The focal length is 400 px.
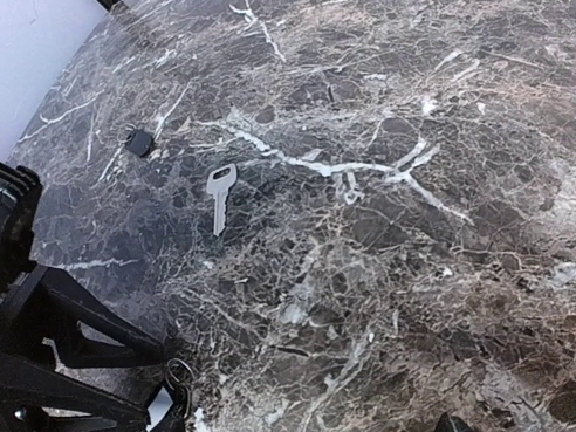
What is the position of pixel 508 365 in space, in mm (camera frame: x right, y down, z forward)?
(88, 59, 136)

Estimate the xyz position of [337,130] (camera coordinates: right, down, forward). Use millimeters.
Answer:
(30, -52, 237)

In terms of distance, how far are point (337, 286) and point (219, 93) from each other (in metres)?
0.206

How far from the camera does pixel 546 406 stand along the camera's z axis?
12.0 centimetres

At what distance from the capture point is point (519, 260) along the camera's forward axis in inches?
6.00

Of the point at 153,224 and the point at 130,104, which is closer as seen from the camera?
the point at 153,224

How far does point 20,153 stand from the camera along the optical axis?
569 millimetres

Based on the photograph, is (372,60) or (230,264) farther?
(372,60)

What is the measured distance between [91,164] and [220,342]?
0.900 feet

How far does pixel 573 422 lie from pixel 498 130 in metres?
0.144

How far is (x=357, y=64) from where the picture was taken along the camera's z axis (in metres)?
0.257

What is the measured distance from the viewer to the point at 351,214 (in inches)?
8.09

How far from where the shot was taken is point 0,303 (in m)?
0.172

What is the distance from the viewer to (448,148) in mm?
195

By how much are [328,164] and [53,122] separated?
50.6cm

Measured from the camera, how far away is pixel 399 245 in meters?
0.185

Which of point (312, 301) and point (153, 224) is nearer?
point (312, 301)

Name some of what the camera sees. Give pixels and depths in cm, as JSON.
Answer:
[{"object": "loose key", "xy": [220, 196], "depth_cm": 25.8}]
